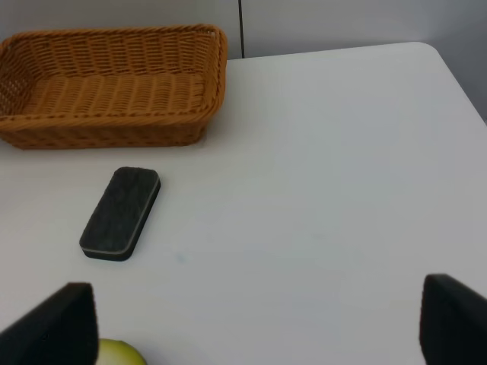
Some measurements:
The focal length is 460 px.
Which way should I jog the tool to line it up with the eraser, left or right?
Left
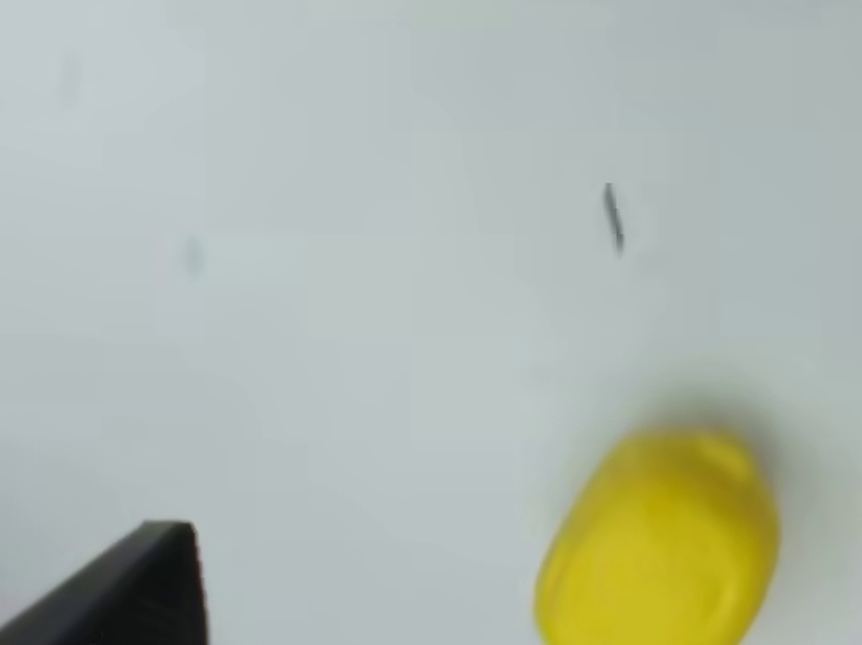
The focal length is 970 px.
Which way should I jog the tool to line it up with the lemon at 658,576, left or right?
Right
